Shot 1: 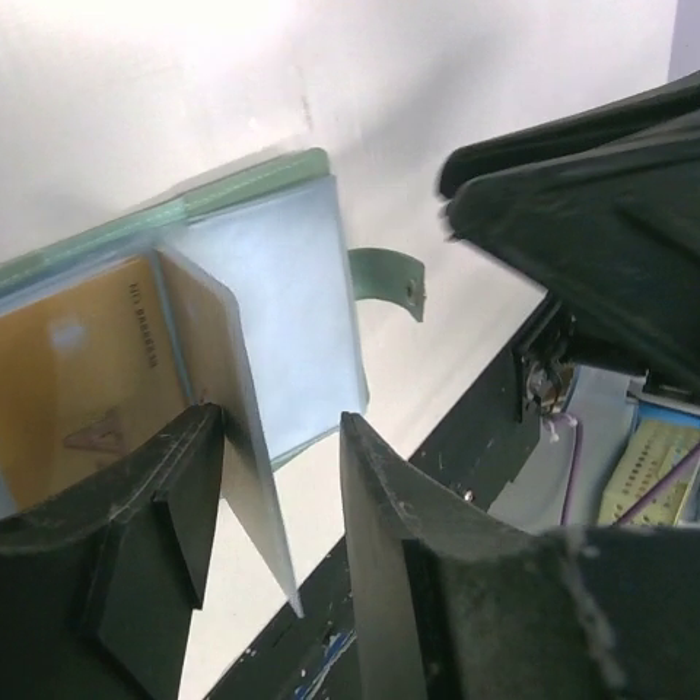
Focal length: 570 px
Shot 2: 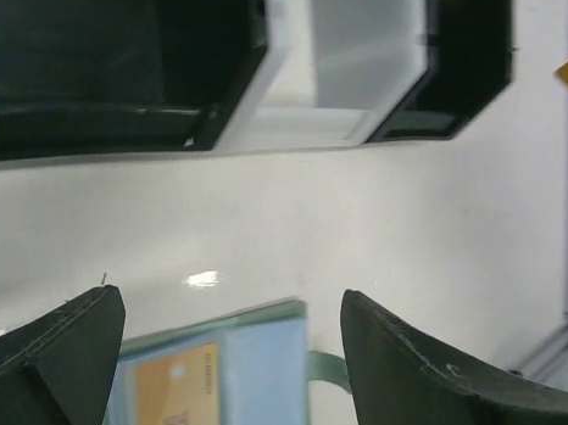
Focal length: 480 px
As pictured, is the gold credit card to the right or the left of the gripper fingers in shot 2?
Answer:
Left.
